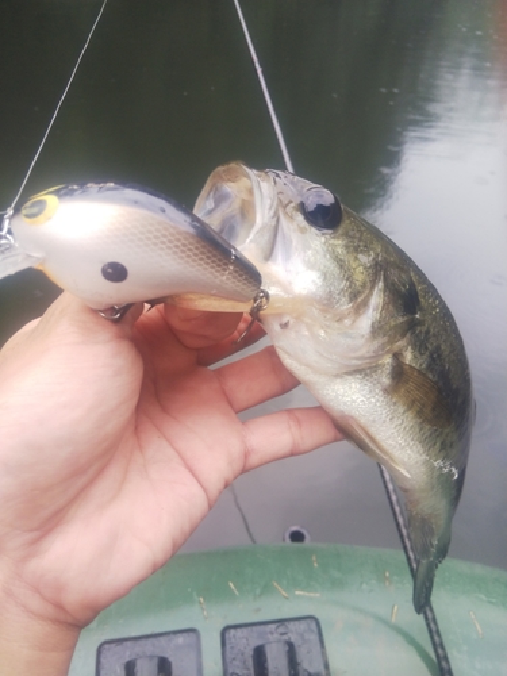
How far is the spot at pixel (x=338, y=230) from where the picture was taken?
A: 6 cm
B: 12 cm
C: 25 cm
C: 25 cm

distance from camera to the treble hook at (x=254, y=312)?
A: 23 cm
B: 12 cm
A: 23 cm

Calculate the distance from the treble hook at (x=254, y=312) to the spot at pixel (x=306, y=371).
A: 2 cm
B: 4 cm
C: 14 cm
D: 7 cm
B: 4 cm

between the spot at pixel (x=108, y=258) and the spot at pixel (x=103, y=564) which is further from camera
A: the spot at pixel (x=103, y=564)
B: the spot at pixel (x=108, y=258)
A: the spot at pixel (x=103, y=564)

